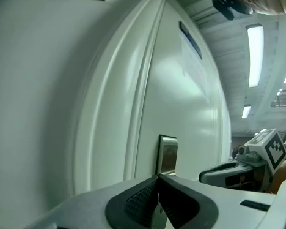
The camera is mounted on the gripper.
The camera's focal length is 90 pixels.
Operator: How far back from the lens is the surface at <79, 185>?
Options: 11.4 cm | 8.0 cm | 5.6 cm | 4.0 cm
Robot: 8.0 cm
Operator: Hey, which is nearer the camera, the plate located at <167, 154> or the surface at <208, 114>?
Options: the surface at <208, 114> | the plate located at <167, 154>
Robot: the plate located at <167, 154>
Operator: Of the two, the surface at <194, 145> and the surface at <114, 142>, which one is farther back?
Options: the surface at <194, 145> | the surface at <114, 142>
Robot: the surface at <194, 145>
